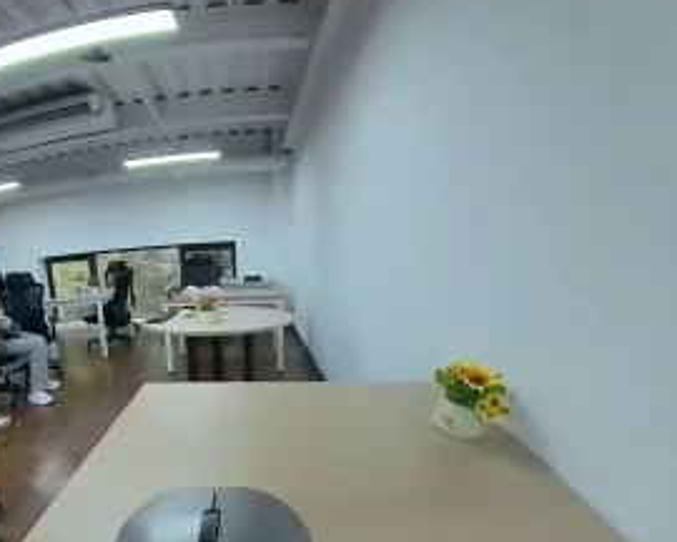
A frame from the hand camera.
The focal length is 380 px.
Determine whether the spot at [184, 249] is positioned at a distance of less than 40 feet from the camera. Yes.
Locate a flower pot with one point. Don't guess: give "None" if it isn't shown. [470, 390]
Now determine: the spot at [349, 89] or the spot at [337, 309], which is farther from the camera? The spot at [337, 309].
